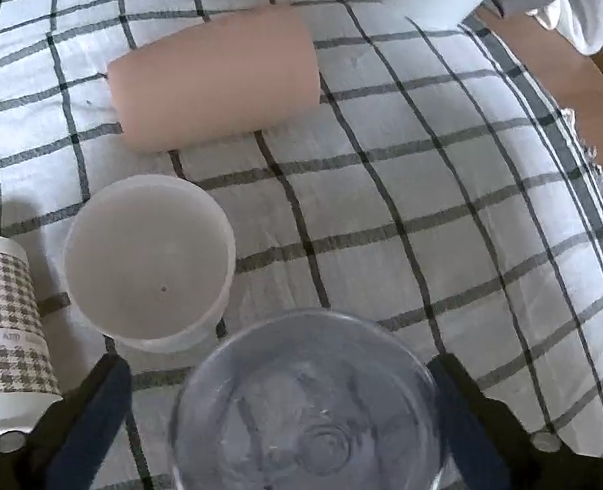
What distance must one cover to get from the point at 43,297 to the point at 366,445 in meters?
0.19

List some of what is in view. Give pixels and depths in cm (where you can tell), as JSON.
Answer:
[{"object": "clear plastic cup", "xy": [306, 446]}, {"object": "white cup", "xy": [149, 262], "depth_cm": 15.0}, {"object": "cloth", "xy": [417, 209], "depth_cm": 25.7}, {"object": "pink cup", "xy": [216, 79], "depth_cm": 19.8}]

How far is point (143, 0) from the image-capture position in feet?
0.94

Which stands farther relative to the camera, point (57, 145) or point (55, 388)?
point (57, 145)

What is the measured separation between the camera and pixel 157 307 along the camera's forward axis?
14.4 cm

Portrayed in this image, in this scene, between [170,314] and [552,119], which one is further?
[552,119]

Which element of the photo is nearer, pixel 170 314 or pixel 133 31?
pixel 170 314

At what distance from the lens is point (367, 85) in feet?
0.95

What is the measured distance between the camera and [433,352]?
224 millimetres

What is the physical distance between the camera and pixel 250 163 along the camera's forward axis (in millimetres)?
246

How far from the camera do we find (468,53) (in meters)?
0.33

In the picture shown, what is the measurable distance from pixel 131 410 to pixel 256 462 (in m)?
0.13

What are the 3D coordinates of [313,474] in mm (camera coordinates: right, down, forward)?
(3, 50, 80)

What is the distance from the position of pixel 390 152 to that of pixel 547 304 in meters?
0.16

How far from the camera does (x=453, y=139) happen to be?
286 mm

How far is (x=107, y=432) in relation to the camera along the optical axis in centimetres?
8.6

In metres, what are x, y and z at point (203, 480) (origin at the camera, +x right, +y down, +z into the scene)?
(-0.021, 0.051, 0.077)

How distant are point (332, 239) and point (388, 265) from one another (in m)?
0.04
